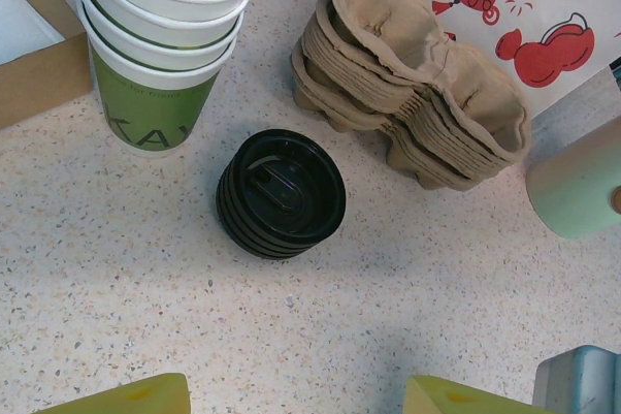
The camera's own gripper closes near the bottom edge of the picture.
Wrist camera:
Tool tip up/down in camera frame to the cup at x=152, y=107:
up
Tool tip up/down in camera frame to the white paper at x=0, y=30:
up
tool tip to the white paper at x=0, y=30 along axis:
25.1 cm
